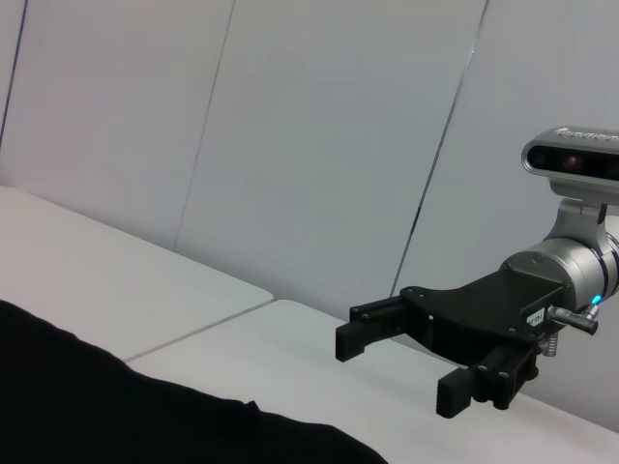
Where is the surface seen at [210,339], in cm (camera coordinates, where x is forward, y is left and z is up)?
(67.2, 10.5, -11.9)

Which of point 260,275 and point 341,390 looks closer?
point 341,390

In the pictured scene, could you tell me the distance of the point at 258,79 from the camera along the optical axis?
89.9 cm

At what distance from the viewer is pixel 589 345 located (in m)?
0.78

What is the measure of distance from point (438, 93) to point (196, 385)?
1.671 ft

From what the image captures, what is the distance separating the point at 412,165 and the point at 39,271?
509mm

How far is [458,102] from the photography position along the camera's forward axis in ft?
2.64

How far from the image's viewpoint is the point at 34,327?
1.889 ft

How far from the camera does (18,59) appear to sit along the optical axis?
104.2 cm

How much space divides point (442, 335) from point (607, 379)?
542 mm

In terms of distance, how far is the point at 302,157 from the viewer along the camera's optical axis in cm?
88.8

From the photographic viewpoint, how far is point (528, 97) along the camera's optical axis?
2.540ft

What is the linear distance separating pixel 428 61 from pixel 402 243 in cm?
25.5

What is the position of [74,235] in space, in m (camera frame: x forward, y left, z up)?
(0.895, 0.344, 0.000)

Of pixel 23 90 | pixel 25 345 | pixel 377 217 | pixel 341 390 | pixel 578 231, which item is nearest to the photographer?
pixel 578 231

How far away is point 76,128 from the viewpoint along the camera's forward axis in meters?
1.01

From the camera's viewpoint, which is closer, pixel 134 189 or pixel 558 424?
pixel 558 424

